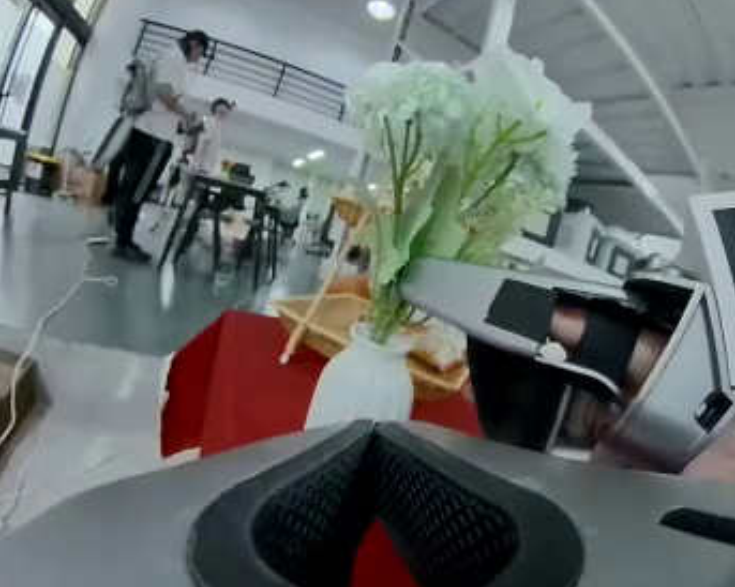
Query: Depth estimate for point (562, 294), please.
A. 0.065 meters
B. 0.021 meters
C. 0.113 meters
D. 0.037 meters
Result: C
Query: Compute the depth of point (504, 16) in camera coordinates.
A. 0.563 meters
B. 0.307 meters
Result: A
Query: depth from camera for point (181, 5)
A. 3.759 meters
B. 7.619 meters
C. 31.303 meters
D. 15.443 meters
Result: A
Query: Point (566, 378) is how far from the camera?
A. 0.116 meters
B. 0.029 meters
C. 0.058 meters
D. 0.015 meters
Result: A
